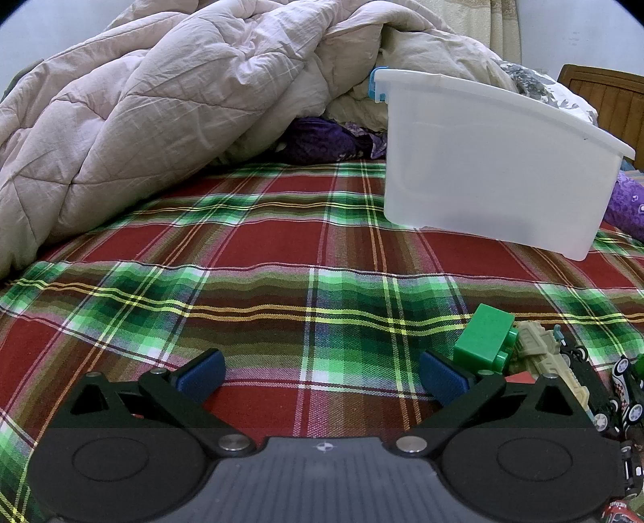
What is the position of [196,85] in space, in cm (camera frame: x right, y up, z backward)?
(-15.5, 24.5, -28.6)

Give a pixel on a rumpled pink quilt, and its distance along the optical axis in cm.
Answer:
[141, 121], 26.6 cm

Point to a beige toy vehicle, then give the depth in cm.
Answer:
(548, 358), 10.7 cm

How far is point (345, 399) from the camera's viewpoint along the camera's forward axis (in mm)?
123

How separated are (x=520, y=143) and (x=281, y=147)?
38.7cm

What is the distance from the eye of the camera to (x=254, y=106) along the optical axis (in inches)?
13.97

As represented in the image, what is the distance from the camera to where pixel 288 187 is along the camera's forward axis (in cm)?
36.5

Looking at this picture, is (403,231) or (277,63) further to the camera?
(277,63)

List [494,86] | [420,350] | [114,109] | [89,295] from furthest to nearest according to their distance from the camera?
[494,86] → [114,109] → [89,295] → [420,350]

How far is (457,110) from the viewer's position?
7.35 inches

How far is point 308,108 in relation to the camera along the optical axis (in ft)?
1.406

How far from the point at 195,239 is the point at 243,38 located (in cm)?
33.1

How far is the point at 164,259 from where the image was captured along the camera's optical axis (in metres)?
0.225

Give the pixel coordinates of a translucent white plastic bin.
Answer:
[495, 169]

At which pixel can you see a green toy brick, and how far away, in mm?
[485, 340], 116 mm

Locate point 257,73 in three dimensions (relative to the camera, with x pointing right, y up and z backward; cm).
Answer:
(-8.6, 28.2, -32.2)

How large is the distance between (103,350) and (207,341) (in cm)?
6.9

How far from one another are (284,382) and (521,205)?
0.812 ft

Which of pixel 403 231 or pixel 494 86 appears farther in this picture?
pixel 494 86

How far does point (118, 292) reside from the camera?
18.6 cm

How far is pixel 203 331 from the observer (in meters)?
0.159
